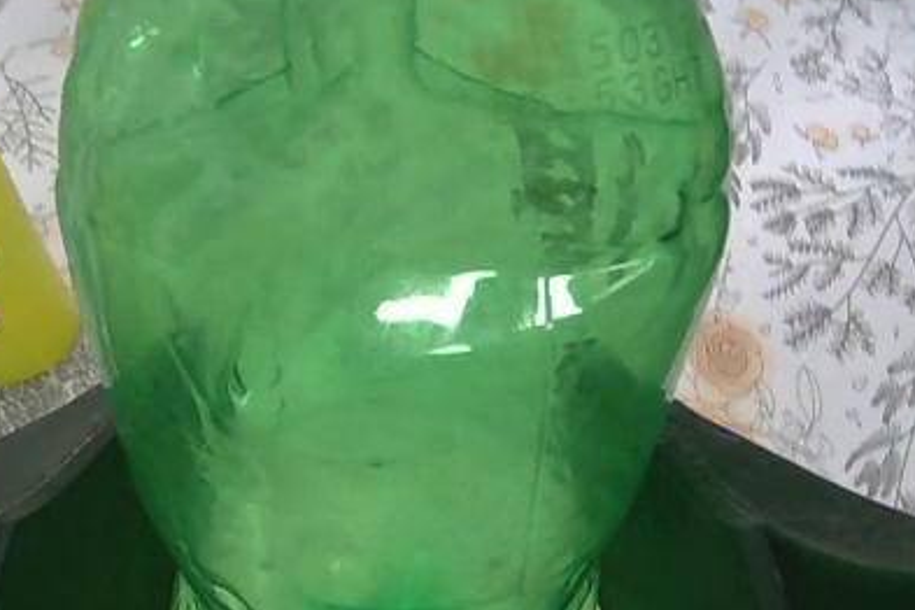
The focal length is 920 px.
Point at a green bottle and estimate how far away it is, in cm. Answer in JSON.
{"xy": [396, 140], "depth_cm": 6.5}
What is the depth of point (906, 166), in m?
0.378
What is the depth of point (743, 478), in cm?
8.9
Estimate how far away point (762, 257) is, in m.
0.347
